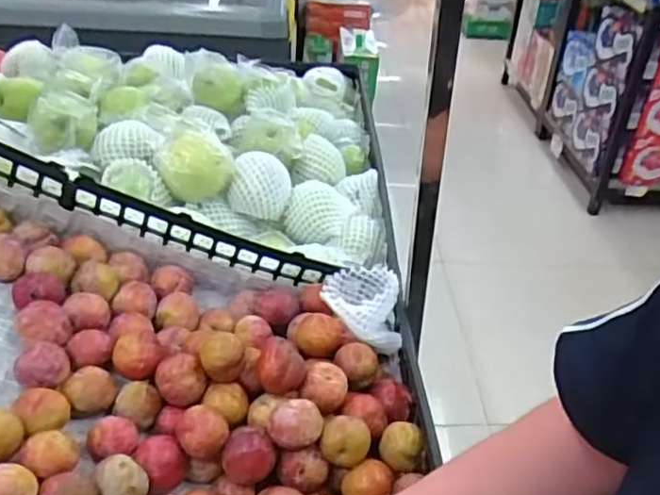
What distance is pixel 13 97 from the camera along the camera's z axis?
0.966 meters

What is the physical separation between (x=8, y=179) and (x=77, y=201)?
0.066 meters

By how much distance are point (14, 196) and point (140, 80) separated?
43.9 cm

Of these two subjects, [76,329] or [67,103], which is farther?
[67,103]

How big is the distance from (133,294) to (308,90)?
2.018ft

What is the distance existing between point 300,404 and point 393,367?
19.1 cm

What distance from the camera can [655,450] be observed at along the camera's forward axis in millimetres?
311

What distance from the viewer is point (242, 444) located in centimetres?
55.8

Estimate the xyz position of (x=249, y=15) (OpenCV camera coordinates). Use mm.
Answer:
(-273, -791, 2351)

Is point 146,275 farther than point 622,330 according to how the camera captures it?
Yes

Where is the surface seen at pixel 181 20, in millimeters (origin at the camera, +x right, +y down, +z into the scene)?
(-527, -805, 2459)

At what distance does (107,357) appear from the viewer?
1.978ft

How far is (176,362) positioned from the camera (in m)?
0.593

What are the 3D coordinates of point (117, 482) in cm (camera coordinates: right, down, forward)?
(-16.7, 18.5, 51.1)

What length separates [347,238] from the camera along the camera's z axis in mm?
874

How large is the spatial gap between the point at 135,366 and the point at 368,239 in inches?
14.89

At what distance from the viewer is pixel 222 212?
84.8 centimetres

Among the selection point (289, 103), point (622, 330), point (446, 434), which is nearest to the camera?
point (622, 330)

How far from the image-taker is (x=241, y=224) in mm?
862

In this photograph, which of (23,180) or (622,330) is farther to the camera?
(23,180)

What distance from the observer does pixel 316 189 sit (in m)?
0.894

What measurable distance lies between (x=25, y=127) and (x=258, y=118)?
303 millimetres

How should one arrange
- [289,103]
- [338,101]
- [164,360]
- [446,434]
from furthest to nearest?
[446,434] → [338,101] → [289,103] → [164,360]
